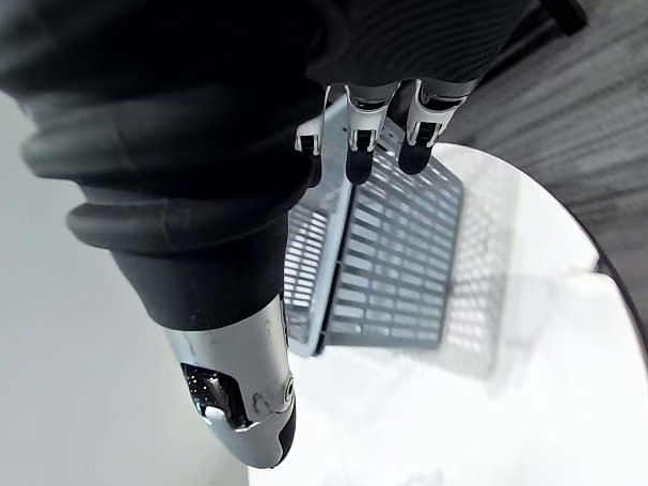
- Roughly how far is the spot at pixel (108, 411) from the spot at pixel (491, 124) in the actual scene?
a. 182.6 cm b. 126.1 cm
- b.
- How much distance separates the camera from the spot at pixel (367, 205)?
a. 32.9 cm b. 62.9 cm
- a.
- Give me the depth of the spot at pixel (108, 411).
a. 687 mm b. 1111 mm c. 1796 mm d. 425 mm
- a.
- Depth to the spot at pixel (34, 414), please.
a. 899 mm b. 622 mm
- b.
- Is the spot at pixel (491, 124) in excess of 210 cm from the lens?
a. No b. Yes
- a.
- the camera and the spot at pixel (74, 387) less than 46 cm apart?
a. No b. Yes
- a.
